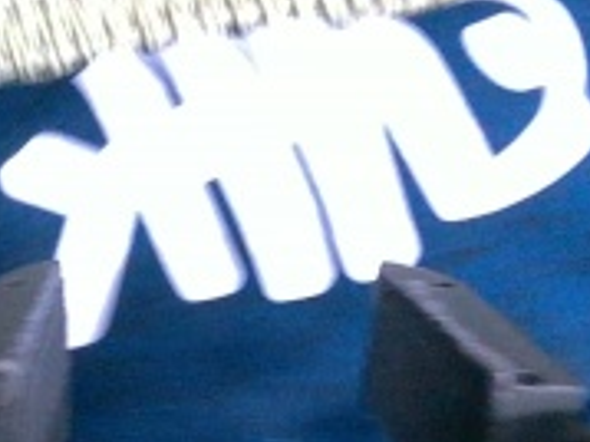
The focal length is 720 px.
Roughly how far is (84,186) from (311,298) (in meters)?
0.07

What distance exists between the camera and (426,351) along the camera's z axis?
0.09 meters

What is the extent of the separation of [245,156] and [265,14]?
7.2cm

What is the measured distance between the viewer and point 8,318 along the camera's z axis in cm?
8.4

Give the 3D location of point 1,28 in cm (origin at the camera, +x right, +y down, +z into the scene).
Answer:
(-9.3, -6.2, 22.0)

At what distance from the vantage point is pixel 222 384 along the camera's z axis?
0.572 ft

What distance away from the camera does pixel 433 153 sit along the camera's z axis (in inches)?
8.01

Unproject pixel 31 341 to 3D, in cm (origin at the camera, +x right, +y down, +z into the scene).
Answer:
(-3.1, 1.4, 8.0)

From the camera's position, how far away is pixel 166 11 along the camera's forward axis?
0.23m

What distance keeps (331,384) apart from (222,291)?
3.5 centimetres

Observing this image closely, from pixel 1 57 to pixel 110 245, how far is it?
0.275 feet

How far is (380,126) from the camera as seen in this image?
203mm

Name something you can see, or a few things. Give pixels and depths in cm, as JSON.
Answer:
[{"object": "blue cloth", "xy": [466, 209], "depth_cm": 20.1}]

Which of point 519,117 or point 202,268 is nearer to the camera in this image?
point 202,268

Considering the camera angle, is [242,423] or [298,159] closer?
[242,423]

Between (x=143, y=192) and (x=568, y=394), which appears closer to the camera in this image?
(x=568, y=394)

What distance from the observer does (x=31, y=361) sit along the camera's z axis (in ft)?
0.26

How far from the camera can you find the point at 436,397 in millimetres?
86
